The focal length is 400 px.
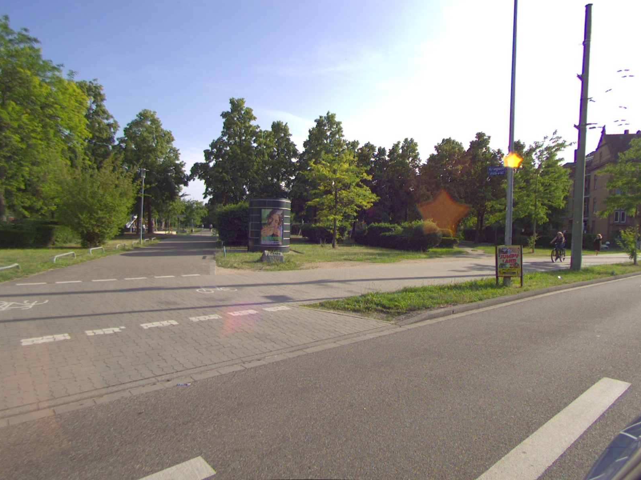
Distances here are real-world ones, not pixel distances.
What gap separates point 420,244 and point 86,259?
2106cm

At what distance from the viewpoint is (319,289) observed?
929cm

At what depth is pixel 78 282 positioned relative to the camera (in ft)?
28.1

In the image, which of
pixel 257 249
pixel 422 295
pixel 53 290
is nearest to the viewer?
pixel 53 290

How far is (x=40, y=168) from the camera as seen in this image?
21786 millimetres

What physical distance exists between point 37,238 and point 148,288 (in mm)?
16530

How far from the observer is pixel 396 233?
1210 inches

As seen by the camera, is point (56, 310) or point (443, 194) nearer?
point (56, 310)

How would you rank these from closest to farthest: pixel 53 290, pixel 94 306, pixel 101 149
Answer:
1. pixel 94 306
2. pixel 53 290
3. pixel 101 149

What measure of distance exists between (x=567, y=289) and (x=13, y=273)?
1427 centimetres

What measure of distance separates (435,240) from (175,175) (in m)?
29.5

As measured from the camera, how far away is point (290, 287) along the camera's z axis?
369 inches

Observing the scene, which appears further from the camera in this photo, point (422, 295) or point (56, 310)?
point (422, 295)

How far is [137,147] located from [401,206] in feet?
92.5

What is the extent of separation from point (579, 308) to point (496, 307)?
1.78 metres

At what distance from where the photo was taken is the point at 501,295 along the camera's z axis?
923 cm

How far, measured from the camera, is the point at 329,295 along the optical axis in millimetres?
8622

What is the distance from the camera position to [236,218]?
81.1ft

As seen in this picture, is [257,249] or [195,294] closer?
[195,294]

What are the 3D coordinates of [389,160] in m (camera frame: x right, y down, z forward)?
(7.77, -8.64, 44.74)

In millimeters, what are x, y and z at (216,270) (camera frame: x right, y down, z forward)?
(-3074, 865, 11739)

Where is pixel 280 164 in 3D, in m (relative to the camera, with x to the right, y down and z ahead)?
(-4.10, -7.50, 40.84)

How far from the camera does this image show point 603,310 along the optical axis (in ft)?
27.0
